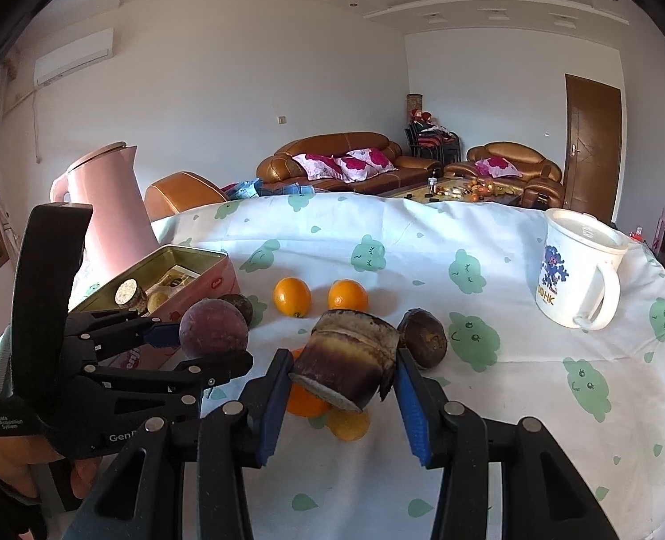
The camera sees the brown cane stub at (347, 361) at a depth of 0.10 meters.
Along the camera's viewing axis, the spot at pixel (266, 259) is 0.36 meters out.
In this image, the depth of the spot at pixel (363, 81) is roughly 3.13 meters.
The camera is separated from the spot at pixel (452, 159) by 3.57 meters.
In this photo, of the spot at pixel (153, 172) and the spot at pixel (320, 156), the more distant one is the spot at pixel (320, 156).
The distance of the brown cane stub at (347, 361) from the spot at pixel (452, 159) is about 4.26 meters.
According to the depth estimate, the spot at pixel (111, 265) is 0.33 meters from the camera.
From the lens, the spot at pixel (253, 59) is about 2.13 meters away.
